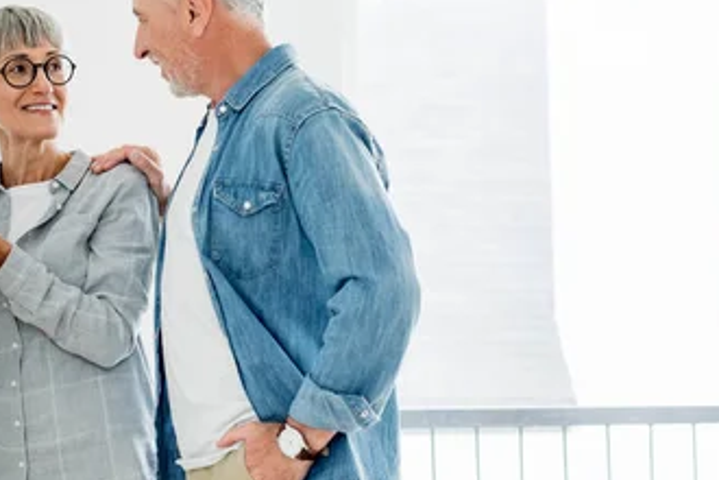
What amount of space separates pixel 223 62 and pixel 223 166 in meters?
0.15

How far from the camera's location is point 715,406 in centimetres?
319

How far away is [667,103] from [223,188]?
5.04 ft

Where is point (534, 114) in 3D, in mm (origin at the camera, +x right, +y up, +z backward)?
(364, 260, -3155)

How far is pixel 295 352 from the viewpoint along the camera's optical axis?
76.4 inches

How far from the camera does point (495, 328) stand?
3.11m

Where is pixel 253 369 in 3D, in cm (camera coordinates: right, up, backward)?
(-13, -16, -192)

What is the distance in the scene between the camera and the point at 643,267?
319cm

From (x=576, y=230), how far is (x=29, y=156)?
1385mm

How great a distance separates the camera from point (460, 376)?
3.09 metres

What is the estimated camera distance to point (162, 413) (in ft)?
6.87

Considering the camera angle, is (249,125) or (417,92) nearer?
(249,125)

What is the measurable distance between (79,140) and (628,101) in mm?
1157

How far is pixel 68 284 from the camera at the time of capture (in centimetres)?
206

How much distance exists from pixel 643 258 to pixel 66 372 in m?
1.52

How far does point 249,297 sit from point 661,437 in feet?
4.90

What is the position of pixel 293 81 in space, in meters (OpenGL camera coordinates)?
(-0.09, 0.20, -1.96)

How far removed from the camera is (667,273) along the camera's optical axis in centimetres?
319

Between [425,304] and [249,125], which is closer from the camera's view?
[249,125]

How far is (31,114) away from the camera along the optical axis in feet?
6.86
